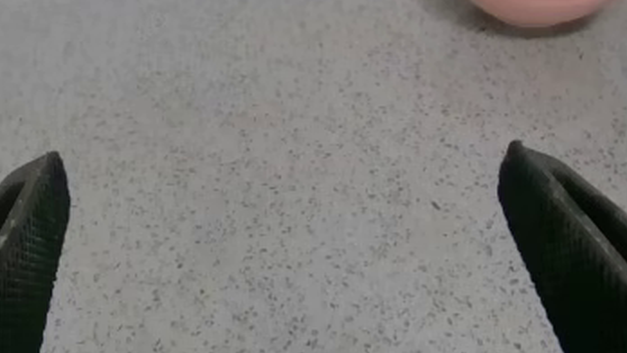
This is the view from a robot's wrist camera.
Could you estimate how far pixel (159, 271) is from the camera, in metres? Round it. 0.33 m
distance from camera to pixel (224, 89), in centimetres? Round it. 45 cm
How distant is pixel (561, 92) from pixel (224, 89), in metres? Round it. 0.24 m
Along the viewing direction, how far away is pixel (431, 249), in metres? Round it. 0.34 m
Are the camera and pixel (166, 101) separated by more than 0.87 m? no
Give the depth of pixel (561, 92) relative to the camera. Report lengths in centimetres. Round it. 44 cm
